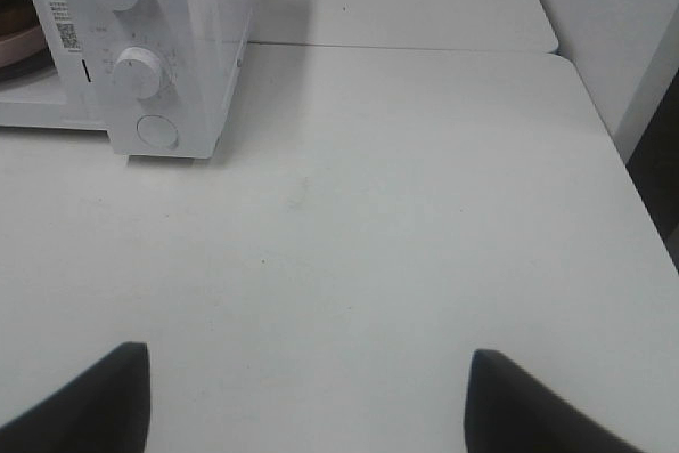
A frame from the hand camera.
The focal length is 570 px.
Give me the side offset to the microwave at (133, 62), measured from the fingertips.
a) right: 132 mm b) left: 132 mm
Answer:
b) left: 132 mm
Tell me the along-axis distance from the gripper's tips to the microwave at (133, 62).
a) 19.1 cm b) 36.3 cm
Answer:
b) 36.3 cm
